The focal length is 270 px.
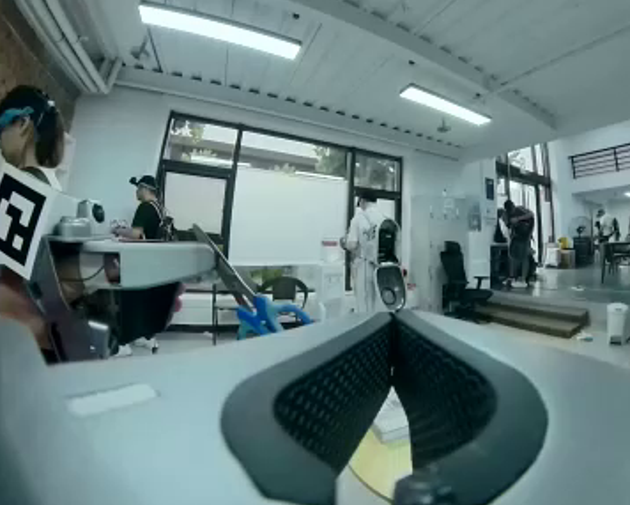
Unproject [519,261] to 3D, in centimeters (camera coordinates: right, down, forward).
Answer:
(328.4, 31.9, 362.9)

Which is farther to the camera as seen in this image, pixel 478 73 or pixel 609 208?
pixel 609 208

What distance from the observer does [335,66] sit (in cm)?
217.5

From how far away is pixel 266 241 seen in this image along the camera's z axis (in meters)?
3.531

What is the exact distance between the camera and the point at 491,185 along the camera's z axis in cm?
428.9

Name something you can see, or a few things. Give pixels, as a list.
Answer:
- table [374,461]
- scissors [248,312]

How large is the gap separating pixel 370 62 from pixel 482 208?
3.576 m

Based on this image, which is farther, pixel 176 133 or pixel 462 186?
pixel 462 186

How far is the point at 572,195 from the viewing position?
3785 mm

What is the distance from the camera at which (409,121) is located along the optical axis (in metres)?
3.220

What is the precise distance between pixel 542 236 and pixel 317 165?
5083 mm

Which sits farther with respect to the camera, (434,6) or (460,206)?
(460,206)

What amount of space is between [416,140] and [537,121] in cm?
186.2

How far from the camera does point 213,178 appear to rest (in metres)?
3.322

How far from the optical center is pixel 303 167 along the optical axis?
358.4 cm

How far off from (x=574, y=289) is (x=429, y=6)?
4229 mm

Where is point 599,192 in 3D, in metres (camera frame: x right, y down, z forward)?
(5.419, -0.834, 3.245)

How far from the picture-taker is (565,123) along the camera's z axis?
2141 mm
